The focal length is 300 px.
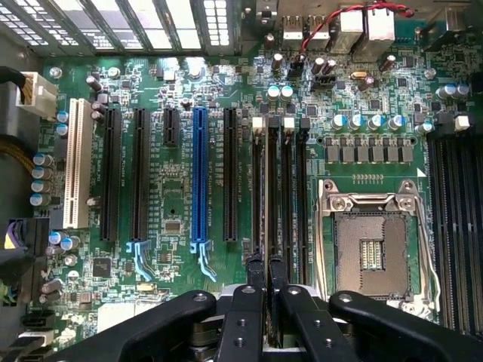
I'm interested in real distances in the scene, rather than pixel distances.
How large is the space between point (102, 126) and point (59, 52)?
61mm

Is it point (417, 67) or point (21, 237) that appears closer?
point (21, 237)

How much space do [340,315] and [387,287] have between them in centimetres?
11.9

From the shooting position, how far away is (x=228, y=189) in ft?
0.642

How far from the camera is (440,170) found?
8.02 inches

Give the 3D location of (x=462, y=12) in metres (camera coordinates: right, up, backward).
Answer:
(0.147, 0.114, -0.195)

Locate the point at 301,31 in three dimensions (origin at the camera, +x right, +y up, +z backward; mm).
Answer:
(42, 104, -201)

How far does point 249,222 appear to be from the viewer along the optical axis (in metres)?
0.202

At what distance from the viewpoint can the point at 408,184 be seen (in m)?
0.205

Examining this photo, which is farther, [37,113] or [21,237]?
[37,113]

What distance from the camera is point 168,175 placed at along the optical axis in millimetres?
206

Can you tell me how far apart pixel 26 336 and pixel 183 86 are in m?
0.193

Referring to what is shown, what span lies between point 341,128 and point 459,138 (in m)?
0.081

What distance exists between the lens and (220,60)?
0.213 meters

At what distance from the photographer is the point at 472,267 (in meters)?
0.197

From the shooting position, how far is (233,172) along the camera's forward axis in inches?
7.68

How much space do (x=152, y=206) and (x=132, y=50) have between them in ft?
0.365

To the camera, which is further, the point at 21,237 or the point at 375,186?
the point at 375,186

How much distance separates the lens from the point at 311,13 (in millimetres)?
197

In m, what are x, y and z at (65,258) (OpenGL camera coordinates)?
(-0.117, -0.050, -0.197)

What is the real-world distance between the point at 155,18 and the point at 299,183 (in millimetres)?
137
